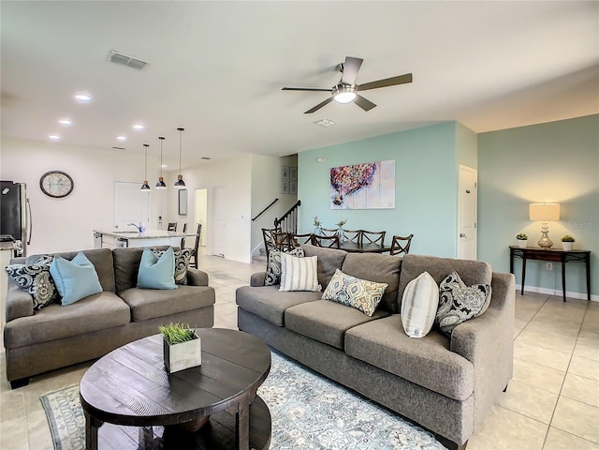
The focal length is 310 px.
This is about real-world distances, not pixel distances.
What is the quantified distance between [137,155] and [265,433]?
8.14 m

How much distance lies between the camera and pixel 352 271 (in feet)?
9.72

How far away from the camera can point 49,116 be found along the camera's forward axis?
4895mm

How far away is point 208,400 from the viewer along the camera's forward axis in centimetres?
138

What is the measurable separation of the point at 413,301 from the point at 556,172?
470cm

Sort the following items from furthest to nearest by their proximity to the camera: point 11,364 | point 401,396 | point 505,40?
point 505,40, point 11,364, point 401,396

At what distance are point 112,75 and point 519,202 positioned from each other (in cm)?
628

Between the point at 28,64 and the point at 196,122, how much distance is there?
2.26 meters

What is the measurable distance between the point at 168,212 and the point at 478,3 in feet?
37.4

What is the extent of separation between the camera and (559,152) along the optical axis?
502 centimetres

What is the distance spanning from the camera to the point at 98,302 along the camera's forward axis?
2.73 meters

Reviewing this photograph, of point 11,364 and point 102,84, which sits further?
point 102,84

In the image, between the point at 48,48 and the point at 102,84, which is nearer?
the point at 48,48

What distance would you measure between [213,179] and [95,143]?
10.2 feet

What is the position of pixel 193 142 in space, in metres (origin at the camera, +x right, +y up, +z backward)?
(-2.25, 1.75, -6.63)

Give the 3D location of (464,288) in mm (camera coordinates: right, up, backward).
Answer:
(1099, -420, -2086)

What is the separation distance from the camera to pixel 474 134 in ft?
18.5

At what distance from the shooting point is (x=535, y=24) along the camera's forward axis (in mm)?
2469

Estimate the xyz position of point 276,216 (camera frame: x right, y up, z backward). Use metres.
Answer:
(-0.63, 0.25, -8.66)

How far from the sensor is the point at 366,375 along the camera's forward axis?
6.77ft

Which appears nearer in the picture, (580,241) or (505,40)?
(505,40)

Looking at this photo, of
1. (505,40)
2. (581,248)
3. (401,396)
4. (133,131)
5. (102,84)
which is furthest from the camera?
(133,131)

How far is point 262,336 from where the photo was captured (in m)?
2.92
